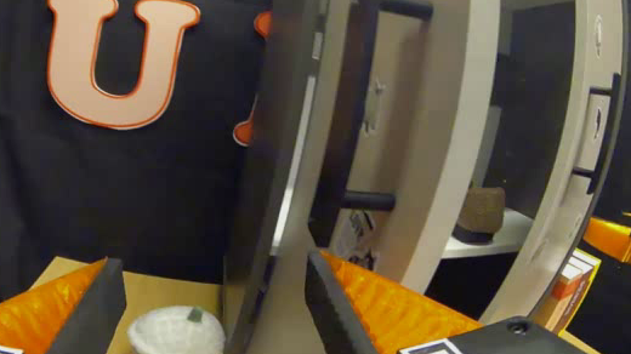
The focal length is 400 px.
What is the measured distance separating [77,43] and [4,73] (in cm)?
21.0

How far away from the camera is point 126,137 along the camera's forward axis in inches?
28.54

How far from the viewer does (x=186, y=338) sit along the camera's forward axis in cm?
53.0

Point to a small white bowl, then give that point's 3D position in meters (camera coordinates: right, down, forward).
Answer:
[176,344], at (-0.183, 0.301, 0.517)

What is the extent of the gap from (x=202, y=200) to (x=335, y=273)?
725 mm

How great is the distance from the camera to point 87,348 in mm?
97

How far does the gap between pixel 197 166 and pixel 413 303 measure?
2.386 ft

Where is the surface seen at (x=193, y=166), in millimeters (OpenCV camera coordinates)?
(-254, -20, 788)

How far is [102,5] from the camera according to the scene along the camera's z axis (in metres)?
0.602

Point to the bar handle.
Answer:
(354, 93)

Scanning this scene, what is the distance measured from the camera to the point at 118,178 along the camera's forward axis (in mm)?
755

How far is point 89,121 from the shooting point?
0.687 m

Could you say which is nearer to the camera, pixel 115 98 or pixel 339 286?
pixel 339 286

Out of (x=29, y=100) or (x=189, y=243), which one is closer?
(x=29, y=100)

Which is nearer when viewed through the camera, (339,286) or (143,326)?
(339,286)

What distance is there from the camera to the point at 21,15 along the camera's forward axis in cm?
57.1

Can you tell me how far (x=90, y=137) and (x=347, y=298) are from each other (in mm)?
761

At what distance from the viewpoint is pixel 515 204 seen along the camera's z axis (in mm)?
753

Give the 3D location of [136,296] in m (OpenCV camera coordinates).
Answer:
(-0.375, 0.329, 0.782)
